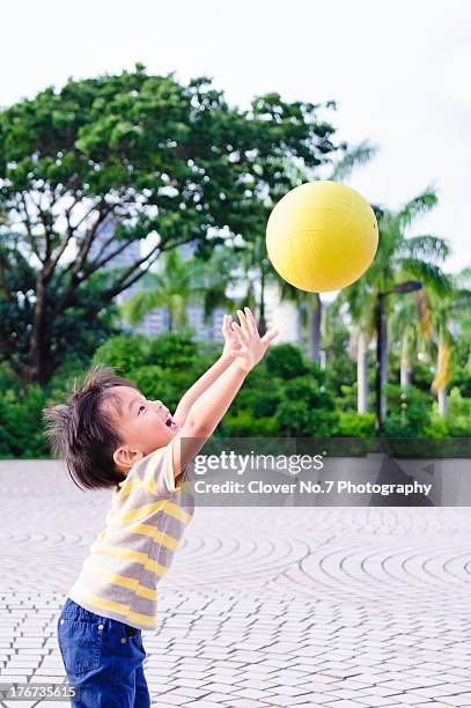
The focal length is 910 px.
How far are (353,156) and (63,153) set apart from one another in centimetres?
909

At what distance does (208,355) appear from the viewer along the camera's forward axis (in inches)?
934

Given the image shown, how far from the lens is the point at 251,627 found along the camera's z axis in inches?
239

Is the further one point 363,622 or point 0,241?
point 0,241

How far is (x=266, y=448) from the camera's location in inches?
837

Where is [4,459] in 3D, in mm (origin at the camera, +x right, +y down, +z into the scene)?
(-5662, 2590, 22203)

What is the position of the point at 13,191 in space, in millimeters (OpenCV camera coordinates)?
(-6136, -4490, 25062)

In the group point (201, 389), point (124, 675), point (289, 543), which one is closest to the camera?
point (124, 675)

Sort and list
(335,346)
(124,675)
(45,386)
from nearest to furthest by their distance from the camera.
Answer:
1. (124,675)
2. (45,386)
3. (335,346)

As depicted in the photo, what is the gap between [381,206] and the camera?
2886cm

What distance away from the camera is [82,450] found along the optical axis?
2.96m

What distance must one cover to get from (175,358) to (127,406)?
1979 centimetres

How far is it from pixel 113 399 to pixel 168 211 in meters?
21.2

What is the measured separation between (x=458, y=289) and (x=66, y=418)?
34278 mm

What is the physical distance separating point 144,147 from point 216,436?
24.7 ft

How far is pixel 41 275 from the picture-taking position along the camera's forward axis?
88.9ft

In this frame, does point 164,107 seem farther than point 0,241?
No

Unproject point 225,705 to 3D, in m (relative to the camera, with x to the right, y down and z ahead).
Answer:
(-0.05, 1.74, 4.50)

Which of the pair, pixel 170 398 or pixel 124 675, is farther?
pixel 170 398

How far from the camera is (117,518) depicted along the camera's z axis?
287 cm

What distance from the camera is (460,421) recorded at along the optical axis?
32.2 m

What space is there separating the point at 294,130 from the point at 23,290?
9.77 metres

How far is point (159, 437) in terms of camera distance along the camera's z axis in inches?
115
